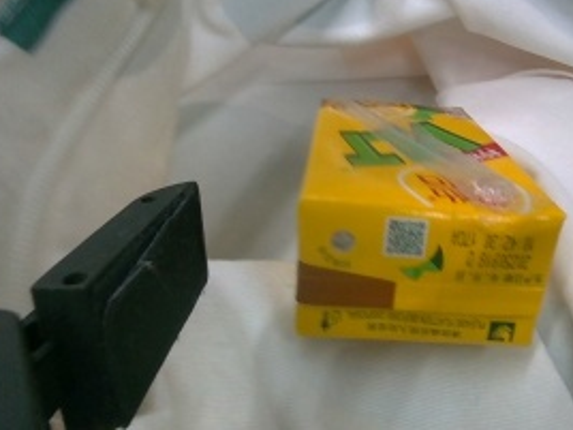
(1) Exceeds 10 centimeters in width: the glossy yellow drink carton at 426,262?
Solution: no
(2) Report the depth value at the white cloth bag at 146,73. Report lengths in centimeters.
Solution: 14.4 centimeters
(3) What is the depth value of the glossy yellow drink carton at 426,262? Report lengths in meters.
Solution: 0.113 meters
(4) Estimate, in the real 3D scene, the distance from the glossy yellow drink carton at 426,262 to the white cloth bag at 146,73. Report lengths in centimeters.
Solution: 10.2 centimeters
